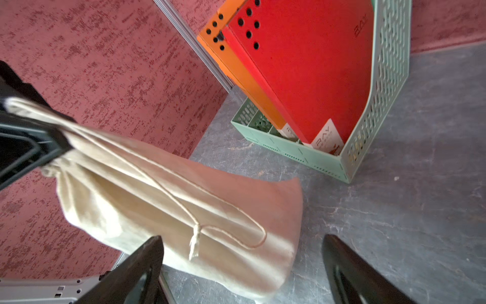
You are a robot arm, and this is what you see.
Operator: Relative to the gripper, where exactly is the orange folder located at (x=211, y=40): left/right, above/below, ahead/behind (centimeters)?
Robot: left by 5.0, then up by 11.1, then forward by 26.5
Operator: How far is the cream cloth drawstring sack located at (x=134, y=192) from where the fingertips are (centimeters)? Leave out the unit.
Robot: 8.3
